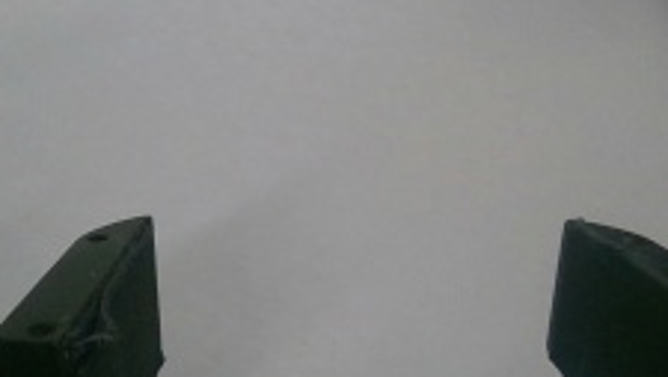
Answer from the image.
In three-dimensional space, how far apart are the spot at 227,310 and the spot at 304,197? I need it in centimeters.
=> 4.4 centimeters.
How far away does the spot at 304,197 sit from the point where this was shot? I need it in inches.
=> 7.5 inches.
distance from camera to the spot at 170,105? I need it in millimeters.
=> 189 millimeters.
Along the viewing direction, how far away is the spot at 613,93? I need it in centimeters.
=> 27.8 centimeters.
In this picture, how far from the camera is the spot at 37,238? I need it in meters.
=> 0.153 meters.
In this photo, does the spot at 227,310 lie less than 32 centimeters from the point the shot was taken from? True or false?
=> True.
